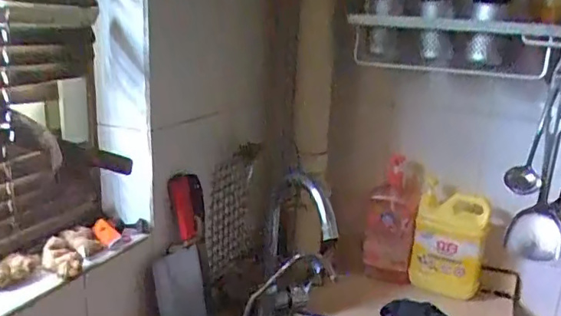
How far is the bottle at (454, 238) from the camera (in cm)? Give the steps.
Opposite edges: (457, 191), (441, 295)
Physical span ≈ 21.8 cm
Span in pixels = √((457 - 441)² + (295 - 191)²) = 105 px
Focal length ≈ 530 px
Distance = focal length · physical span / span in pixels = 530 · 21.8 / 105 = 110.0 cm
